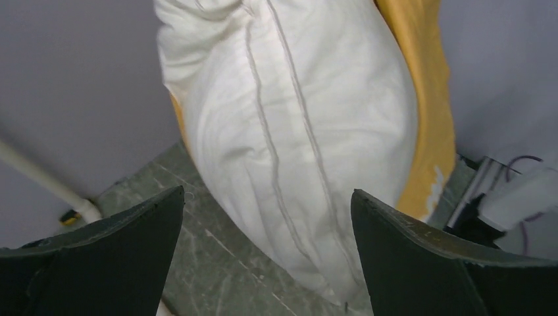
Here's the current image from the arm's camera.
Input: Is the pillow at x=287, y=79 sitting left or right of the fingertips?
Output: right
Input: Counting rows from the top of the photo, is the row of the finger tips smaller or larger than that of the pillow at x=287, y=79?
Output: larger
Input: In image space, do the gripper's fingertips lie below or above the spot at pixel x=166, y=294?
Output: above
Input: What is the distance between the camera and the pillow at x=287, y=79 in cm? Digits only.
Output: 20.1
